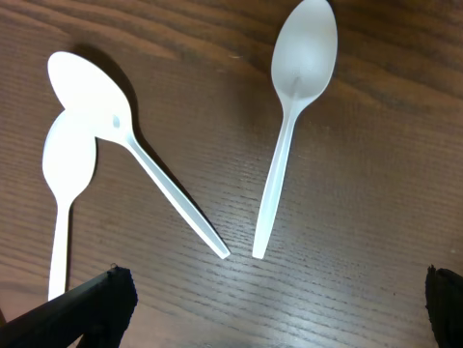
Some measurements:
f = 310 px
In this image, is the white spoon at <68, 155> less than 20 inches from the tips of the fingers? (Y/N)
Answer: Y.
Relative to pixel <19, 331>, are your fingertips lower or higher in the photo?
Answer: Higher.
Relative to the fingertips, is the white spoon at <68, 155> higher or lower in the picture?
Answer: Higher.
